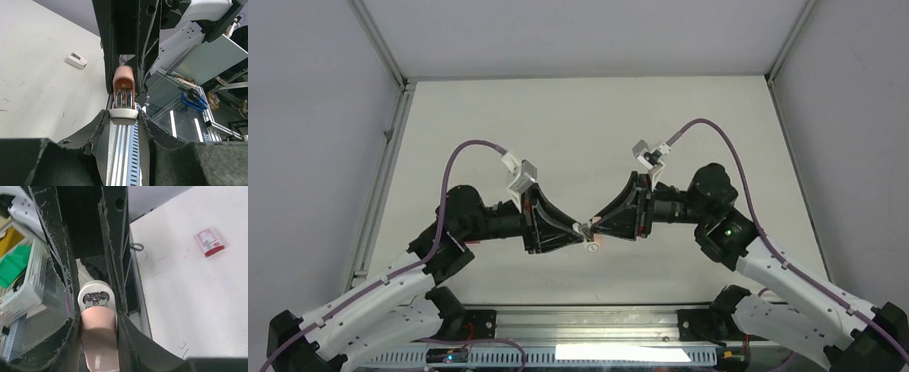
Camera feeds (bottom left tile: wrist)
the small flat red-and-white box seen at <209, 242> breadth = 4 cm
